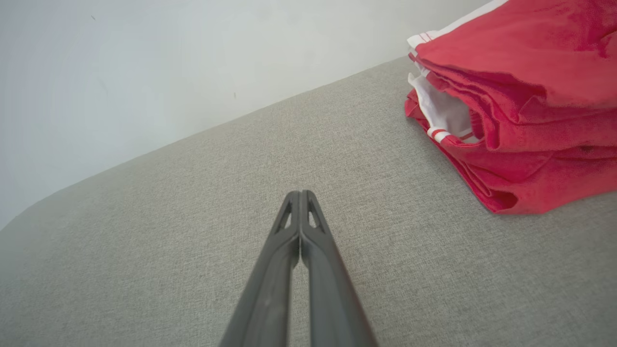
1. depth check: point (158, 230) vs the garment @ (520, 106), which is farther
Point (158, 230).
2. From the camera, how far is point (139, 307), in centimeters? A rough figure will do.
19 centimeters.
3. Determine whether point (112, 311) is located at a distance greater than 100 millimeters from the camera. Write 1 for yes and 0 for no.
1
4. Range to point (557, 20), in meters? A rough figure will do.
0.16 meters.
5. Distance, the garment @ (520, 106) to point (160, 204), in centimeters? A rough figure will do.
33 centimeters.
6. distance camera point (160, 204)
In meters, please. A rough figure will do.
0.28 meters.
